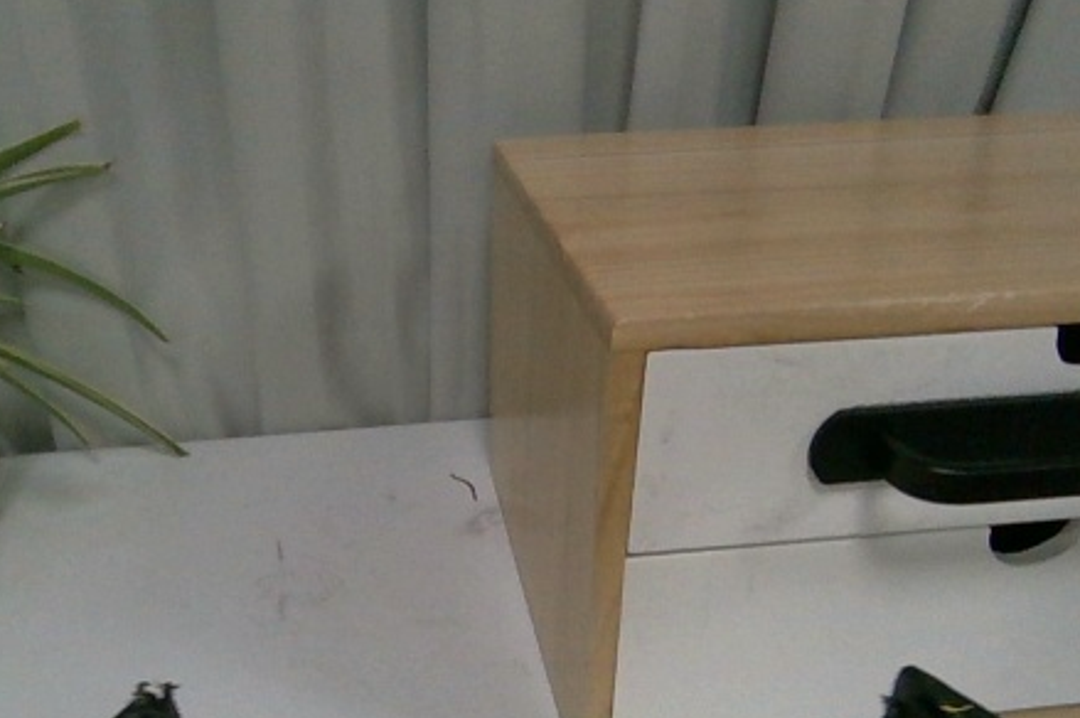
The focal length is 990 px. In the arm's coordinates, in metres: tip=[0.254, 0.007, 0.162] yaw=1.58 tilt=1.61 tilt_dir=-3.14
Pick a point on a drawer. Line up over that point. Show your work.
Drawer: pixel (729, 414)
Where the gripper would land: below the image
Gap right in the image ≈ 0.099 m
Gap up in the image ≈ 0.216 m
Image right, in the arm's axes = (cos(yaw), sin(yaw)) = (cos(1.58), sin(1.58)) = (-0.009, 1.000)
Image up, in the arm's axes = (-sin(yaw), cos(yaw)) = (-1.000, -0.009)
Move = gap right × image right + gap up × image up = 0.099 × (-0.009, 1.000) + 0.216 × (-1.000, -0.009) = (-0.217, 0.097) m
New position = tip + move = (0.254, 0.007) + (-0.217, 0.097) = (0.037, 0.104) m
Length of the move = √((-0.217)² + 0.097²) = 0.238 m
Lined up before the move (within 0.02 m)? 0.238 ≥ 0.02, so no
